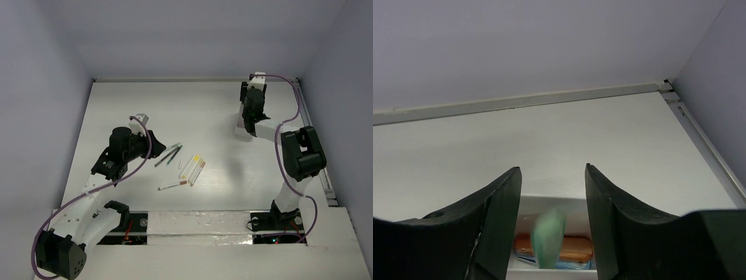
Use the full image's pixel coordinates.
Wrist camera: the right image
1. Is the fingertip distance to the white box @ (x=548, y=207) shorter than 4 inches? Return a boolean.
true
